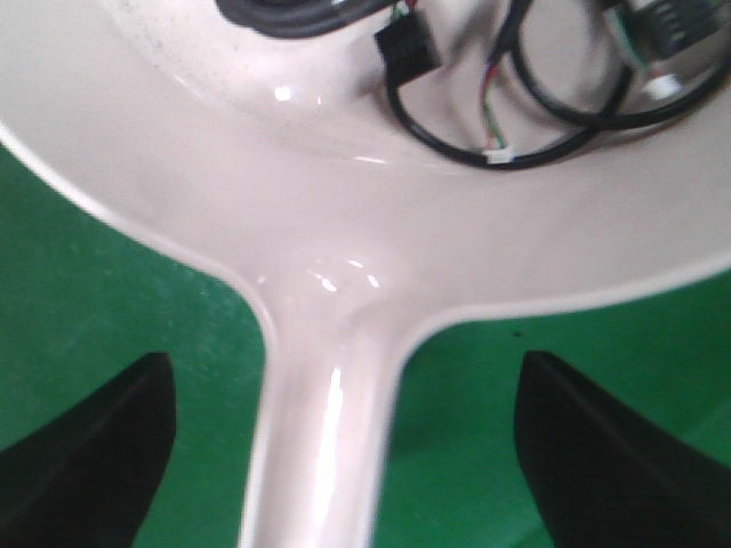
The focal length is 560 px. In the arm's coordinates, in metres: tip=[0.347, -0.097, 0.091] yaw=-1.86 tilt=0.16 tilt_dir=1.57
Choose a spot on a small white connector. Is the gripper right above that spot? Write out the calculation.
Small white connector: pixel (660, 88)
Spot straight below the gripper: (353, 378)
Gap right in the picture ≈ 0.071 m
Gap up in the picture ≈ 0.056 m
Picture right, in the arm's axes = (cos(yaw), sin(yaw)) = (cos(-1.86), sin(-1.86)) = (-0.285, -0.958)
Picture up, in the arm's axes = (-sin(yaw), cos(yaw)) = (0.958, -0.285)
Move = gap right × picture right + gap up × picture up = 0.071 × (-0.285, -0.958) + 0.056 × (0.958, -0.285) = (0.033, -0.084) m
New position = tip + move = (0.347, -0.097) + (0.033, -0.084) = (0.380, -0.181) m
Distance to move = √(0.033² + (-0.084)²) = 0.090 m
Lined up (within 0.02 m)? 0.090 ≥ 0.02, so no
